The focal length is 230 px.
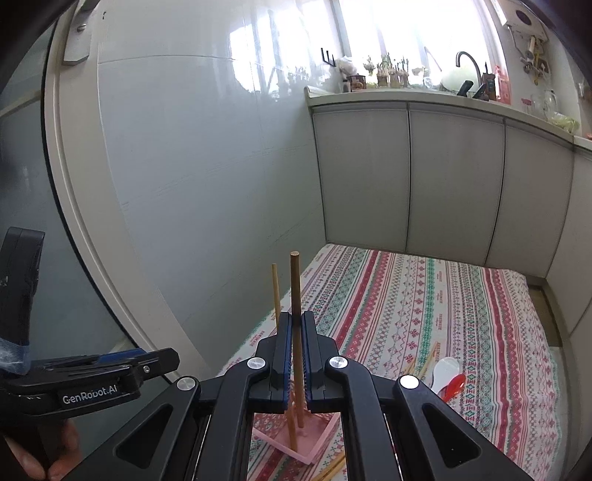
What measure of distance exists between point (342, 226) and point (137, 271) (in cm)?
94.7

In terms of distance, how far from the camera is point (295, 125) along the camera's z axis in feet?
2.46

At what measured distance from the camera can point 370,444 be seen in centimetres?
4.3

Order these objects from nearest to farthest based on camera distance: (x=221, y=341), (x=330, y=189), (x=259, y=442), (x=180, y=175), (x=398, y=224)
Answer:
(x=259, y=442) < (x=180, y=175) < (x=221, y=341) < (x=398, y=224) < (x=330, y=189)

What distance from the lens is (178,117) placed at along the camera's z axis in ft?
1.21

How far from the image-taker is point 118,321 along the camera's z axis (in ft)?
0.78

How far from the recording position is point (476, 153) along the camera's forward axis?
23.22 inches

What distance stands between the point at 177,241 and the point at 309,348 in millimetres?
450

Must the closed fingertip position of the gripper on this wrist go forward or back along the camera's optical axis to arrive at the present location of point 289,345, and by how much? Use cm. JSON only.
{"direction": "back", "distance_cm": 3.5}

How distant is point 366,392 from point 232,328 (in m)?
0.64

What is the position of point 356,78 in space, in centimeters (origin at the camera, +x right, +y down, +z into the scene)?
(37.0, -113.4, 104.9)

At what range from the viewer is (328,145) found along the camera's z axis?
0.89 m

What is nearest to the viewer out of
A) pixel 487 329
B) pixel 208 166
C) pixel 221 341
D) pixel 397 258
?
pixel 487 329

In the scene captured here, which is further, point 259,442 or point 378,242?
point 378,242

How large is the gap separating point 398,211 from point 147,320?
950 millimetres

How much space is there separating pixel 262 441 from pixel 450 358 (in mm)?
318

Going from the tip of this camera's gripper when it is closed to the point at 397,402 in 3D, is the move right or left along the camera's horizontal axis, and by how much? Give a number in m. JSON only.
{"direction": "right", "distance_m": 0.033}

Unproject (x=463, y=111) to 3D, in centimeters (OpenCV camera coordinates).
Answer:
(60.9, -54.5, 52.9)

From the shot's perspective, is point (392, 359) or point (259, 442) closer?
point (259, 442)

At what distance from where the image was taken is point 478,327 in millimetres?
322

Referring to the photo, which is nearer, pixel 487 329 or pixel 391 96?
pixel 487 329

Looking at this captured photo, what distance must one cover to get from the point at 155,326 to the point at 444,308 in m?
0.52

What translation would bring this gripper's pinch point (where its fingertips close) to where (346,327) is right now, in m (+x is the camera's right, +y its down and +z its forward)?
(0.089, 0.087, 0.270)

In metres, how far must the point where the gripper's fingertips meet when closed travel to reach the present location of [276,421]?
0.23

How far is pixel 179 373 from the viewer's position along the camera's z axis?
328mm

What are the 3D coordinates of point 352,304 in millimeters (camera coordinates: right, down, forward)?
(110, 89, 446)

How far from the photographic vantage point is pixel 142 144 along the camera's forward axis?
0.32 meters
